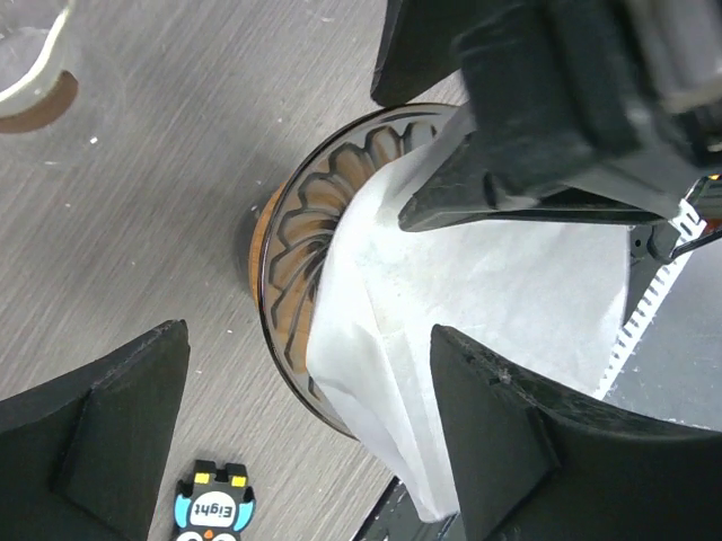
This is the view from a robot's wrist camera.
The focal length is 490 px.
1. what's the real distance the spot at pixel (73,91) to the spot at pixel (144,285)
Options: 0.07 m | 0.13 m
0.13 m
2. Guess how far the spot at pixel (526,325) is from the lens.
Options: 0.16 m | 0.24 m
0.16 m
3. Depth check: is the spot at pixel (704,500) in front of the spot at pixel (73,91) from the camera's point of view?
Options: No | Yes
Yes
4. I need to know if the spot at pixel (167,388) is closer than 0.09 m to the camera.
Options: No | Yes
No
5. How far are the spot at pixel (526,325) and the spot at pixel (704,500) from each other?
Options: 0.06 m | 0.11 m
0.11 m
